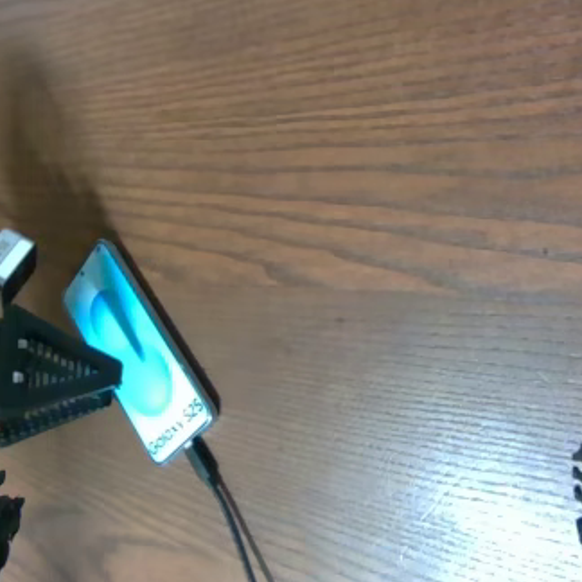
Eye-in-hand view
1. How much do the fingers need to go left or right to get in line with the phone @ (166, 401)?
About 2.7 in left, I think.
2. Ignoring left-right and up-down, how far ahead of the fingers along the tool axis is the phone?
The phone: 9.4 in.
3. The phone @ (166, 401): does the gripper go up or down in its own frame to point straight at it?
Move the gripper down.
